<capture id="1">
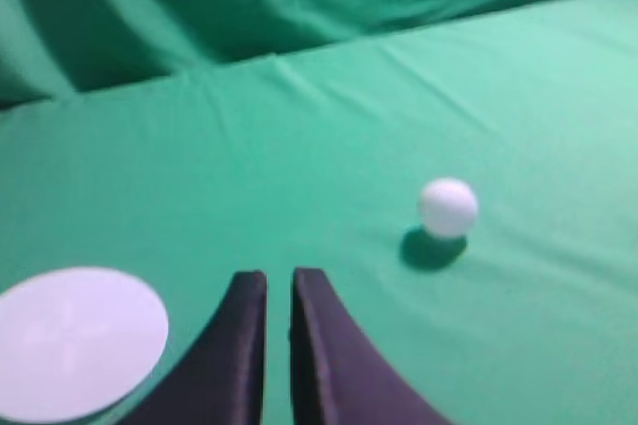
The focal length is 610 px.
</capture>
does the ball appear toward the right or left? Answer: Right.
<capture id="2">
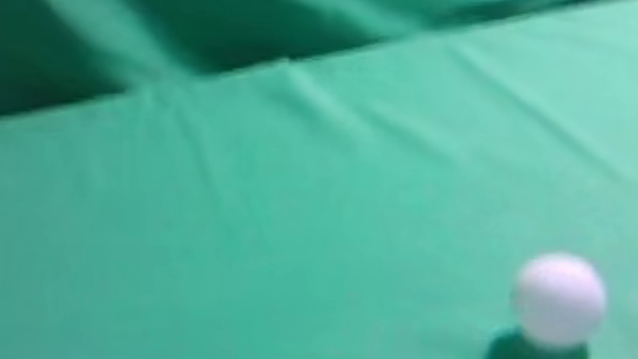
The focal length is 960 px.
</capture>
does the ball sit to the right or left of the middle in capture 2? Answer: Right.
